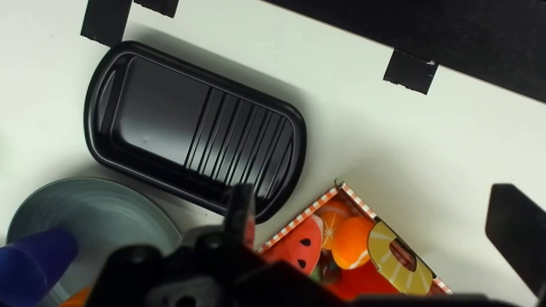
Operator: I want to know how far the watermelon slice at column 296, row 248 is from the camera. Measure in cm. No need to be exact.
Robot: approximately 43 cm
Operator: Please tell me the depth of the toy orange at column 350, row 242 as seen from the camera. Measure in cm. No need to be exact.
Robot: approximately 42 cm
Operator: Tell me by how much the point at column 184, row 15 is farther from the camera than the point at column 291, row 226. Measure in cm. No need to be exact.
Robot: approximately 7 cm
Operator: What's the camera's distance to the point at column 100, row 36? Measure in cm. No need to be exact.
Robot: approximately 51 cm
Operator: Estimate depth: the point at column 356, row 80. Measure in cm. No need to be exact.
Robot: approximately 47 cm
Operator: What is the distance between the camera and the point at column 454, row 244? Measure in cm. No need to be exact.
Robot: approximately 50 cm
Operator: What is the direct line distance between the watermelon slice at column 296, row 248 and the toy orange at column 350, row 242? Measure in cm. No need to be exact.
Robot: approximately 5 cm
